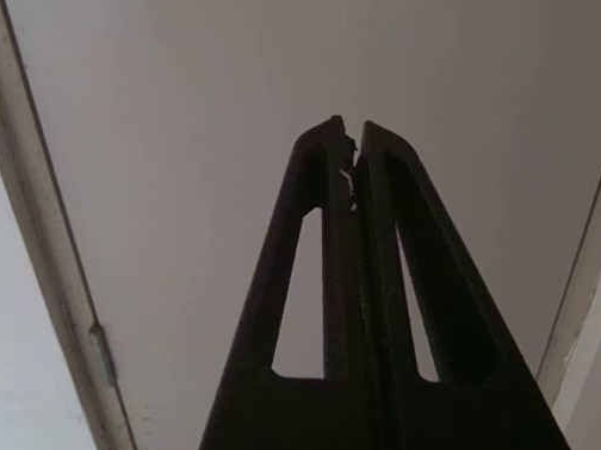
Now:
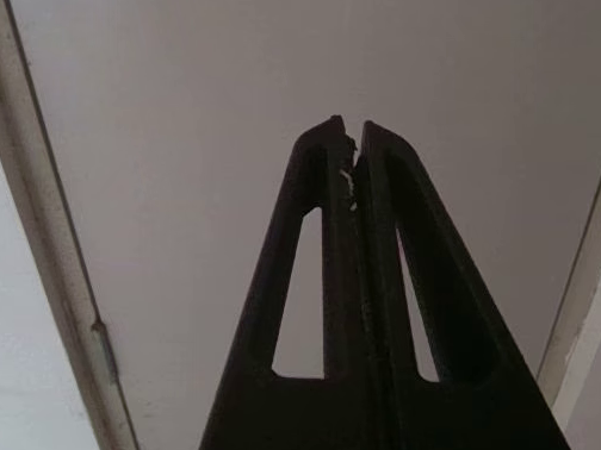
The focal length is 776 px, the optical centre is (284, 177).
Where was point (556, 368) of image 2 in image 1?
[555, 369]
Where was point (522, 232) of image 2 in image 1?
[521, 234]
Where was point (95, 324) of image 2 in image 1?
[93, 327]
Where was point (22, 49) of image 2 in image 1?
[18, 52]
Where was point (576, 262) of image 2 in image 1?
[575, 264]
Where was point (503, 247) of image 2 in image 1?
[502, 249]
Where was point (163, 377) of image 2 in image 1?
[162, 380]
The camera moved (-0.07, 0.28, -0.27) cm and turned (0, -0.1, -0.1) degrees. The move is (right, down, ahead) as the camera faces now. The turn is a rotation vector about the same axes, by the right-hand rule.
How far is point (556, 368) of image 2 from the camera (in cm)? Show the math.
Same point in image 1: (555, 369)
Lens distortion: small
With the camera's turn undone = (555, 369) rotated by (0, 0.1, 0.1) degrees = (556, 370)
Disparity in y = 370 - 368 = 2 px, too small to triangulate
Estimated depth: about 88.2 cm
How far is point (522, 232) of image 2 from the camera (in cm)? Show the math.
Same point in image 1: (521, 234)
Lens distortion: small
With the camera's turn undone = (521, 234) rotated by (0, 0.1, 0.1) degrees = (522, 234)
Disparity in y = 234 - 232 = 2 px, too small to triangulate
Estimated depth: about 74.5 cm
